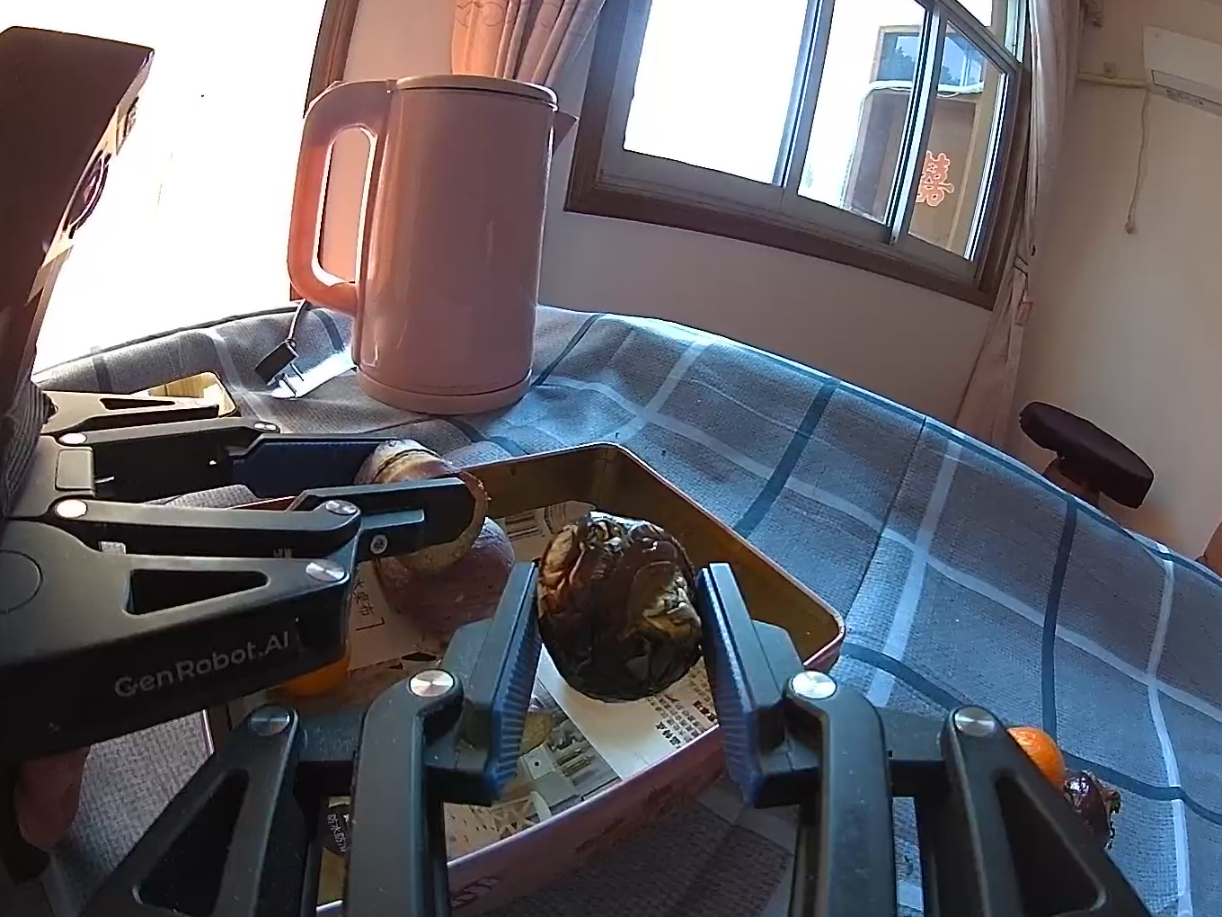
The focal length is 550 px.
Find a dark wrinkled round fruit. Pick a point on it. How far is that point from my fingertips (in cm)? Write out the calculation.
Where the fingertips would meet: at (620, 588), depth ≈ 12.9 cm
Dark wrinkled round fruit: at (612, 589), depth ≈ 10.0 cm
Forward = object depth − fingertip depth = 10.0 − 12.9 = -2.9 cm
Right of the fingertips ≈ -0.2 cm
Down from the fingertips ≈ -0.8 cm
Straight-line distance = √(forward² + right² + down²) = √((-2.9)² + (-0.2)² + (-0.8)²) = 3.0 cm
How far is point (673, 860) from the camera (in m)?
0.132
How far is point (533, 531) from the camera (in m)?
0.263
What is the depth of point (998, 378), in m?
1.867
